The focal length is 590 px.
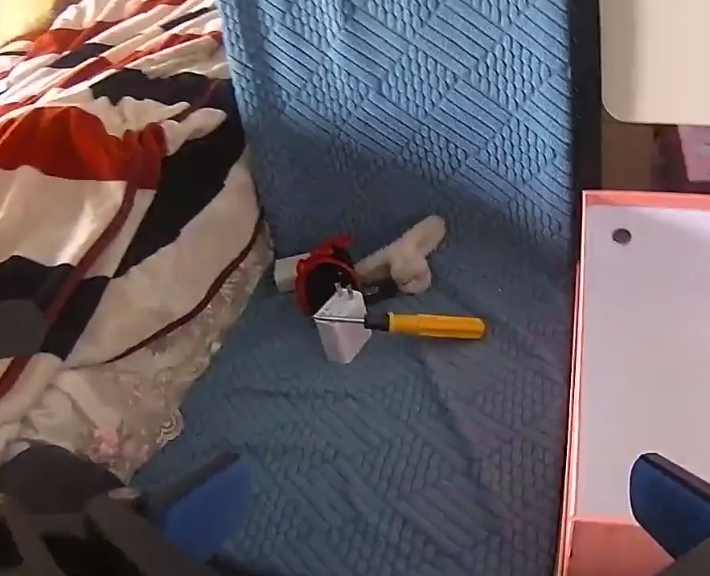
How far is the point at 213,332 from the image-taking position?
24.89 inches

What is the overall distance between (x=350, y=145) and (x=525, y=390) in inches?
12.18

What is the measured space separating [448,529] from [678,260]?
34.3 cm

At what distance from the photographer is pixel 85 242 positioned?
505 mm

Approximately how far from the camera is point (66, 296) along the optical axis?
18.71 inches

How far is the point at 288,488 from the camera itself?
1.571 feet

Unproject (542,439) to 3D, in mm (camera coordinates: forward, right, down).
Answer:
(457, 151, 124)

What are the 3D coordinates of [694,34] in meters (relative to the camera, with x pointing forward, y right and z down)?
(0.421, 0.285, -0.227)

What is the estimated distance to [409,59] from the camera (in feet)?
1.767

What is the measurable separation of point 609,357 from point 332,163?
35.1cm

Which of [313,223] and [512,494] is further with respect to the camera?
[313,223]

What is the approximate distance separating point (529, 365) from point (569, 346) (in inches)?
1.75

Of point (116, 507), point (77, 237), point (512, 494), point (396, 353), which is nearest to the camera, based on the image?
point (116, 507)

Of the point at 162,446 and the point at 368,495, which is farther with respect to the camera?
the point at 162,446

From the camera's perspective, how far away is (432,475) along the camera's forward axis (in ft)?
1.503

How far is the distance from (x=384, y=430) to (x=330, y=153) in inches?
11.91

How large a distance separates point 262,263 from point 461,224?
9.33 inches

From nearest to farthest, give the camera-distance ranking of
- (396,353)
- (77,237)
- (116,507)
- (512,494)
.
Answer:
(116,507) → (512,494) → (77,237) → (396,353)

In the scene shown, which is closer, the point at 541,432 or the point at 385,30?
the point at 541,432

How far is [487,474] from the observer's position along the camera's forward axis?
444mm

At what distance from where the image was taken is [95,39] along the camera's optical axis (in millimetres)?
1045

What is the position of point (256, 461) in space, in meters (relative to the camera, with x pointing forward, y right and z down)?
(0.508, -0.090, 0.152)

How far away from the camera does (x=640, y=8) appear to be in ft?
1.397
